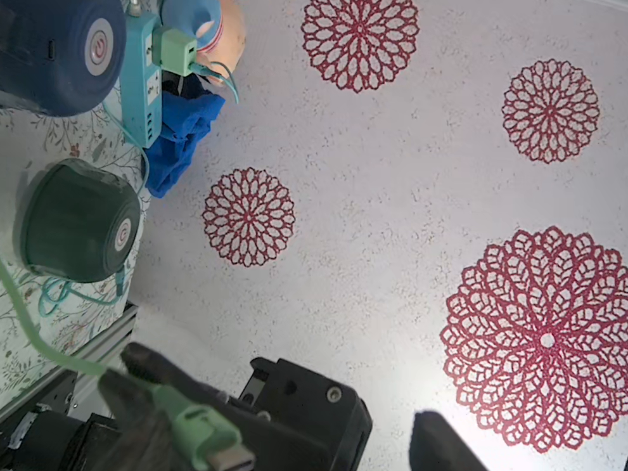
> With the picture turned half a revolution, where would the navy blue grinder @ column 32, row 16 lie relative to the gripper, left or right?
right
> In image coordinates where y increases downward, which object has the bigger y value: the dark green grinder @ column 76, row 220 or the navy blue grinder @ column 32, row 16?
the dark green grinder
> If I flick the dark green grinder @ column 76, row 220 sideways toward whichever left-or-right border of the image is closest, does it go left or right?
left
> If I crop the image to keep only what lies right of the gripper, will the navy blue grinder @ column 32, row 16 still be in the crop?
no
